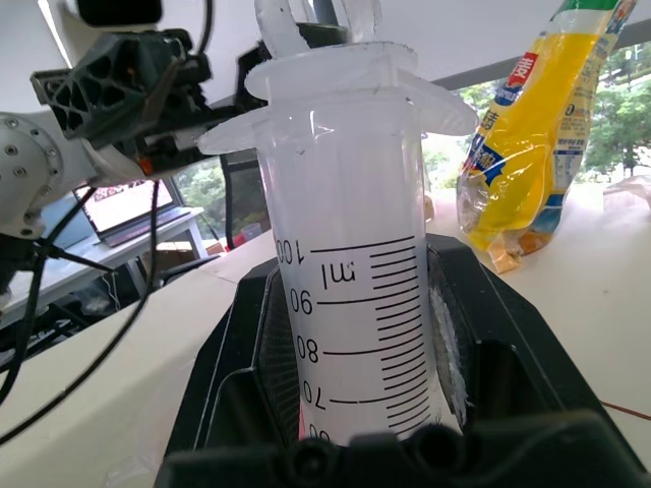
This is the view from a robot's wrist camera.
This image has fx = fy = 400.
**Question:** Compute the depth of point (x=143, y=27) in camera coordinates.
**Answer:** That's 19 cm.

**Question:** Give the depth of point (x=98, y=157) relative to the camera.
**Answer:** Roughly 21 cm.

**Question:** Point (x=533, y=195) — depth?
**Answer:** I'd estimate 34 cm.

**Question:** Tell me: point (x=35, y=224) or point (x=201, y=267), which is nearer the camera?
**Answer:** Point (x=35, y=224).

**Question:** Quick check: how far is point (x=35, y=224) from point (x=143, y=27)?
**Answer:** About 14 cm apart.

